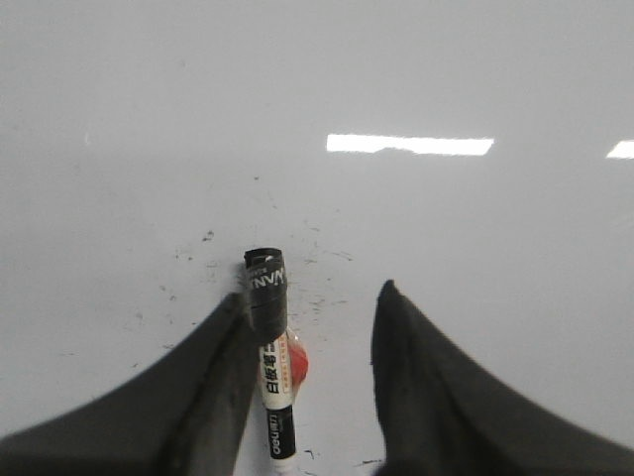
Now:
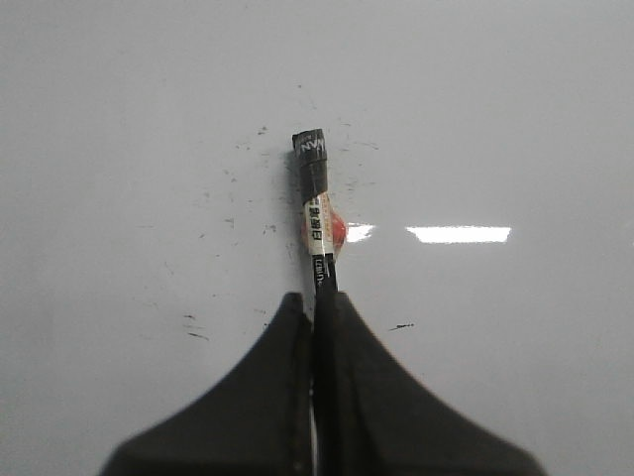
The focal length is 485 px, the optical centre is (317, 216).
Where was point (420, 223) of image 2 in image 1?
hidden
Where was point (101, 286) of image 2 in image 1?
[16, 419]
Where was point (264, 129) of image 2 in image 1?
[211, 234]
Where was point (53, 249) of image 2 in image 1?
out of view
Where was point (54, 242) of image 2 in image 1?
out of view
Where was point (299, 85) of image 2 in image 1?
[256, 180]
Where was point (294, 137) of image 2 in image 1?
[247, 258]
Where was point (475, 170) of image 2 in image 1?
[466, 284]
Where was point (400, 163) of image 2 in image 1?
[378, 275]
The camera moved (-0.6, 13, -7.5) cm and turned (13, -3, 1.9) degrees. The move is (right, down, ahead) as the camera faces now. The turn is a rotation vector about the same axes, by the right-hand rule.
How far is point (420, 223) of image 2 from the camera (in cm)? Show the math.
Match in image 1: hidden, so can't triangulate
Depth by eye ~ 32.9 cm
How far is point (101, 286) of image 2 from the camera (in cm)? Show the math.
Match in image 1: (16, 419)
Lens distortion: small
Without the rotation = (16, 419) rotated by (-13, 3, -1.9) degrees = (22, 566)
Parallax in y = 566 - 286 = 280 px
Pixels from centre = 566 - 216 = 350 px
Depth = (focal length * move down - pixels from centre * move ahead) / parallax = (485 * 13 - 350 * (-7.5)) / 280 = (6305 - (-2625)) / 280 = 8930 / 280 = 31.9 cm
